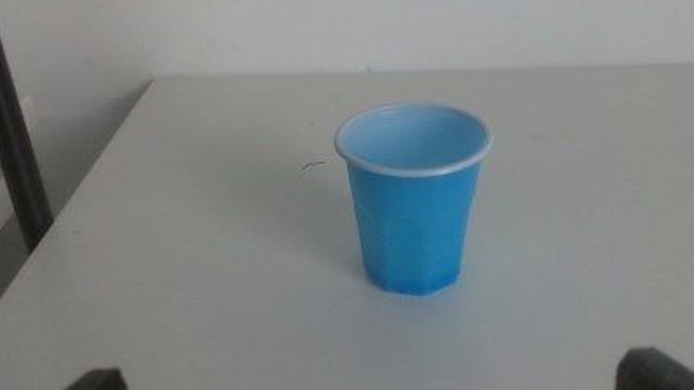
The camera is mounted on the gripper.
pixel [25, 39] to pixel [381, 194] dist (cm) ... 43.2
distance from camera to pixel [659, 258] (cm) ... 40.6
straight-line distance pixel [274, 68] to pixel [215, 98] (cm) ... 6.0
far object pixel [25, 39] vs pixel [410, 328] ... pixel [25, 39]
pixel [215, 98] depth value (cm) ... 63.0
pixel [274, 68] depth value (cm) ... 66.0
